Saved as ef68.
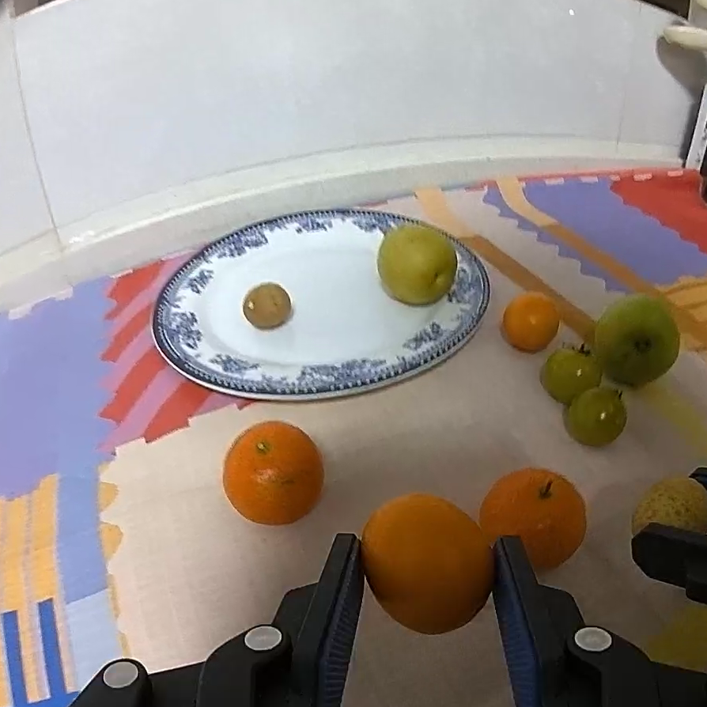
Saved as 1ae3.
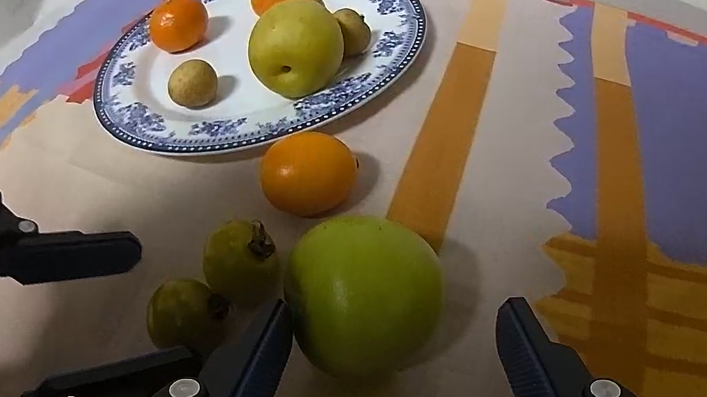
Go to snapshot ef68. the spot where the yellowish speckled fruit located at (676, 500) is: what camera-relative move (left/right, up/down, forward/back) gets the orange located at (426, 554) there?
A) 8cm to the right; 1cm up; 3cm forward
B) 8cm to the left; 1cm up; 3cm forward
A)
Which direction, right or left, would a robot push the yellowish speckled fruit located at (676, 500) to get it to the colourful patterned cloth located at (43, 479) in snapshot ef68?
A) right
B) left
B)
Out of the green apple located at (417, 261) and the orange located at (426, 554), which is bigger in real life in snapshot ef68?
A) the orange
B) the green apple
B)
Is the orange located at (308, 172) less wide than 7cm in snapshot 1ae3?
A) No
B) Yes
B)
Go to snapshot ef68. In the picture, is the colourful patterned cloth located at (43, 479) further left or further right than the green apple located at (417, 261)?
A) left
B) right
A)
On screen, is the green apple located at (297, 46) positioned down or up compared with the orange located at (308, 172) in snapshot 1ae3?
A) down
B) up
B)
